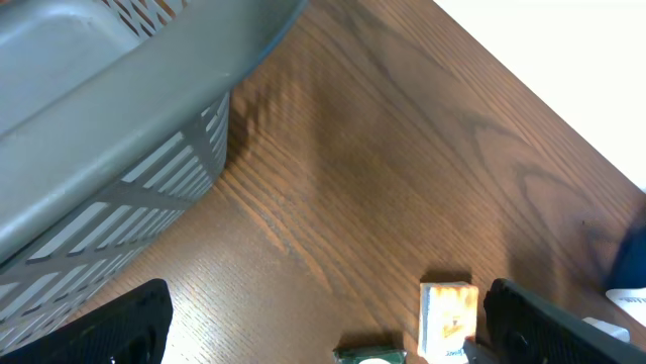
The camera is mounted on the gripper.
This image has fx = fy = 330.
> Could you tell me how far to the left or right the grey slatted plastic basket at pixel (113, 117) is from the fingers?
left: 0.051 m
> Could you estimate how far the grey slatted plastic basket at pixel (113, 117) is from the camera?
approximately 0.080 m
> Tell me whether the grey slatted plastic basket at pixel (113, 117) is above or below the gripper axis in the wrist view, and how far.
up: 0.051 m
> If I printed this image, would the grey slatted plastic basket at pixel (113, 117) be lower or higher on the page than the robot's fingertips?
higher
